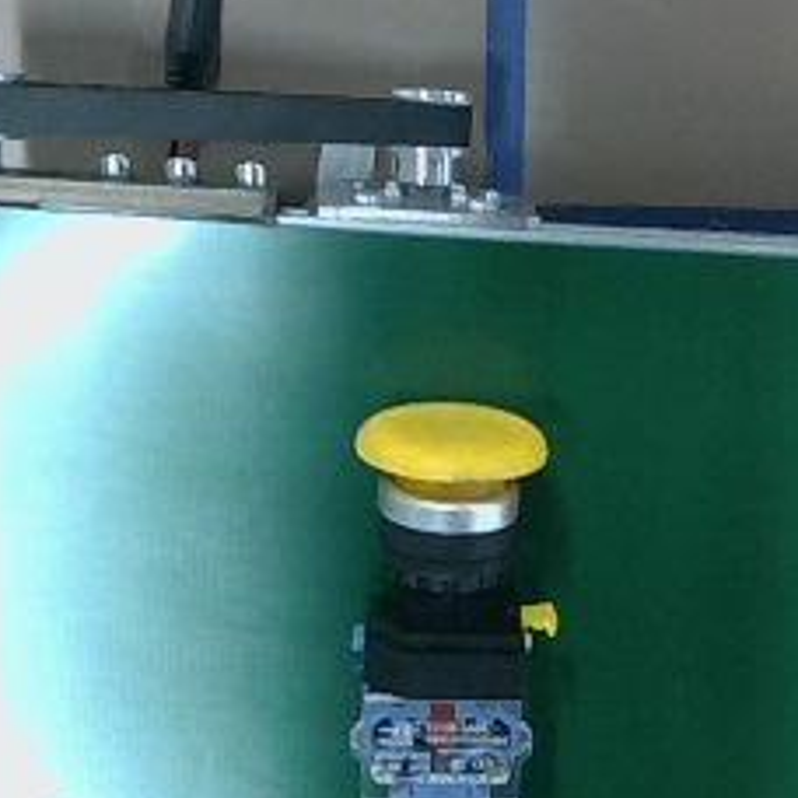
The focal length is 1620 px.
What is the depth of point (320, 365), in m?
0.340
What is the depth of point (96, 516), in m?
0.343
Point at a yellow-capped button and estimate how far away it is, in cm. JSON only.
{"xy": [414, 442], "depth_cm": 33.7}
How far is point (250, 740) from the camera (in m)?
0.350
